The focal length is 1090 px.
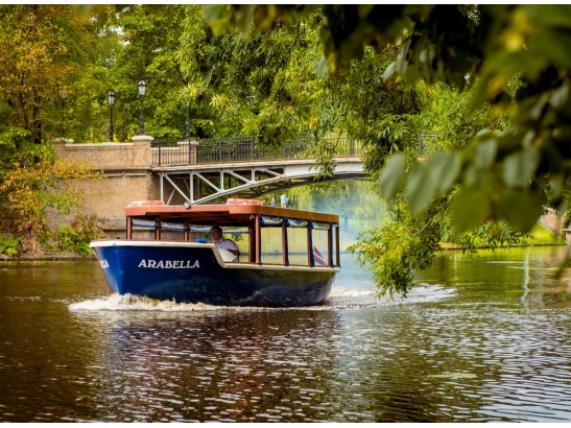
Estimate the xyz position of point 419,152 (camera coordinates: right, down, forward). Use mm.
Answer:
(1620, -740, 13224)

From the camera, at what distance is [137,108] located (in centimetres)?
5751

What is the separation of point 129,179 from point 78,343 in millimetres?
36608

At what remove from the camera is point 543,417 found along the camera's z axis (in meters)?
9.68

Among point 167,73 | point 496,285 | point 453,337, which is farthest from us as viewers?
point 167,73

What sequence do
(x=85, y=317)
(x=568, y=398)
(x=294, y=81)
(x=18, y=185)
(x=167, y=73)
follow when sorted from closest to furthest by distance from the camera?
1. (x=568, y=398)
2. (x=294, y=81)
3. (x=85, y=317)
4. (x=18, y=185)
5. (x=167, y=73)

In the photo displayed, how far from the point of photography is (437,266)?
1690 inches

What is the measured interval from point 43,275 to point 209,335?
756 inches

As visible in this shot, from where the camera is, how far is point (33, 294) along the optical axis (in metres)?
26.6

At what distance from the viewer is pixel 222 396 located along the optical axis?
36.6 feet

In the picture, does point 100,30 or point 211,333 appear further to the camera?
point 100,30

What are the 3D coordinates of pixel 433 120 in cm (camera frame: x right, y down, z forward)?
(171, -108, 1258)

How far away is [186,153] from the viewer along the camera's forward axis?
169ft

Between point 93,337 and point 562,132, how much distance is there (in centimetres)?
1502

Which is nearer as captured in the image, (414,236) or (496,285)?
(414,236)

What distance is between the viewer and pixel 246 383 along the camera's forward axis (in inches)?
474

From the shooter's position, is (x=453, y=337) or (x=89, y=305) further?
(x=89, y=305)

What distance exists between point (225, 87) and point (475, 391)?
20.2 ft

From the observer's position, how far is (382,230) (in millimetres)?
12381

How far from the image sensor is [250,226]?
23251 millimetres

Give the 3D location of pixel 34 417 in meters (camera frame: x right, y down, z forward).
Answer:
(-2.26, 1.83, 9.84)

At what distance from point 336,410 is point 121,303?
43.2 ft

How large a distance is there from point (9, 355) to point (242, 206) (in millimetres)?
8705
